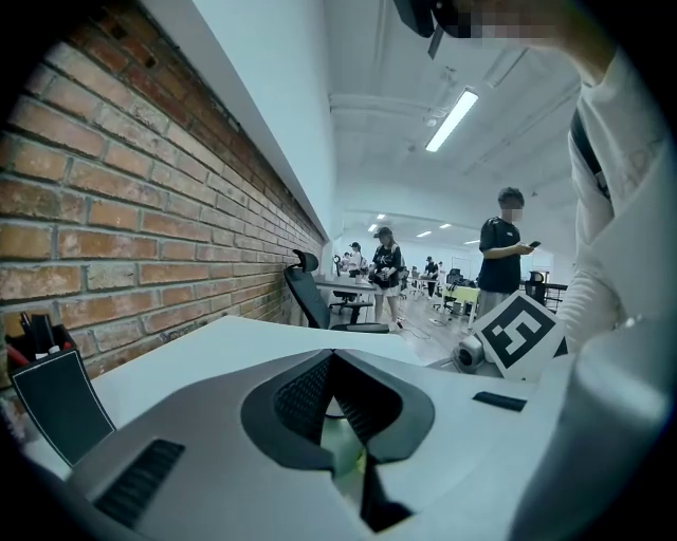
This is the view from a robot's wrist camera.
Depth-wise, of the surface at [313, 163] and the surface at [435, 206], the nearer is the surface at [313, 163].
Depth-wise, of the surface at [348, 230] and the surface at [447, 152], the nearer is the surface at [447, 152].
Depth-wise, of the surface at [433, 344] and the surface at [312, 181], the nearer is the surface at [312, 181].
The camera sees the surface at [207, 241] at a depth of 0.43 m.
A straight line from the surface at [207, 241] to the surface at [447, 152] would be 3.93 m long.
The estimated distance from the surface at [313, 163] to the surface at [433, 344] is 2.98 m.
